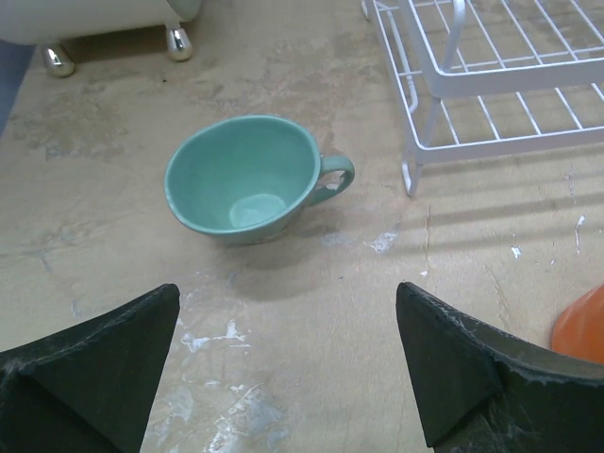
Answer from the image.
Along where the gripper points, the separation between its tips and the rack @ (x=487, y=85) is 89 mm.
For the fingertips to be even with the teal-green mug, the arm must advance 126 mm.
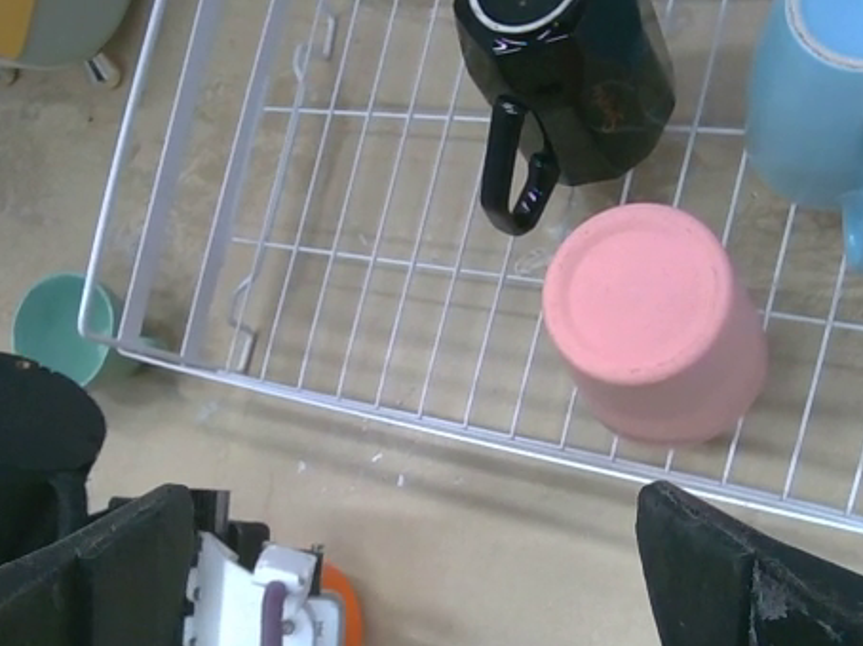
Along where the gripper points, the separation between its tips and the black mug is 205 mm.
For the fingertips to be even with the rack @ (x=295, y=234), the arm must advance 332 mm.
